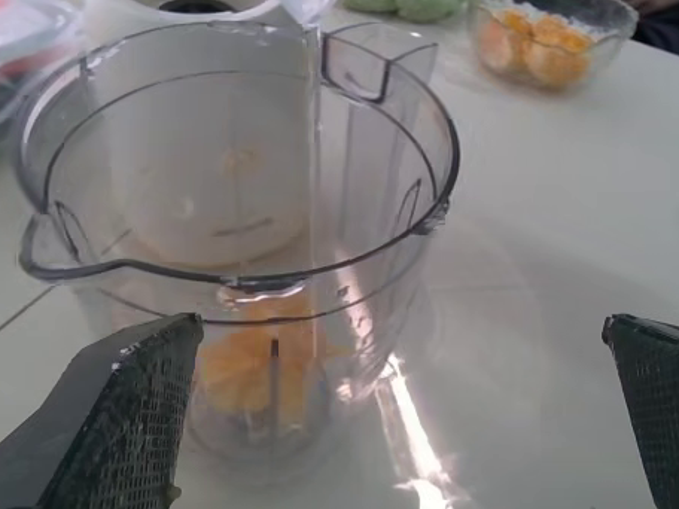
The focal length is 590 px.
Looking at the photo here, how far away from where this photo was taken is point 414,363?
13.37 inches

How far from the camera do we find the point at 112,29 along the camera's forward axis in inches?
11.32

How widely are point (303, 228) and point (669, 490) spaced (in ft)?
1.031

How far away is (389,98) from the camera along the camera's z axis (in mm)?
221

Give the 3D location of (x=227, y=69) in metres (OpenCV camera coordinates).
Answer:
(-0.044, -0.073, 0.235)

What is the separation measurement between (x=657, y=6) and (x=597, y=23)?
1.662 feet

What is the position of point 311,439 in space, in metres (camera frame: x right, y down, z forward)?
(-0.015, 0.096, 0.300)

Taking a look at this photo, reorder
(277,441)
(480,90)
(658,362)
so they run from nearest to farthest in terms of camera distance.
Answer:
(658,362) < (277,441) < (480,90)

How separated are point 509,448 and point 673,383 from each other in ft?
0.817

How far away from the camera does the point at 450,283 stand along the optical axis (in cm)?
38.6

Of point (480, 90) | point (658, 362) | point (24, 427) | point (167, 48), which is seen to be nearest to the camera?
point (24, 427)

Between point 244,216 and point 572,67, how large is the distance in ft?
1.202

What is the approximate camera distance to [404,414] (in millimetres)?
316

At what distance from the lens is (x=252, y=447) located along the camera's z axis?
29.2 cm

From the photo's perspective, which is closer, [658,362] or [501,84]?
[658,362]

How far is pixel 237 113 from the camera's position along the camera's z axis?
0.829ft

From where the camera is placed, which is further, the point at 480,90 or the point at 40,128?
the point at 480,90

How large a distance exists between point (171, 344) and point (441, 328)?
28.7 centimetres

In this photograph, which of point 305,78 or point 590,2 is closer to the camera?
point 305,78

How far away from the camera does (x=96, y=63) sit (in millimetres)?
200

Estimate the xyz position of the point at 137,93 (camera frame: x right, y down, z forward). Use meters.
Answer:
(-0.074, -0.059, 0.219)

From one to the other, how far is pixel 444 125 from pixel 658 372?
12.3 cm

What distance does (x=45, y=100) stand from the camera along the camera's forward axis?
17.9 cm
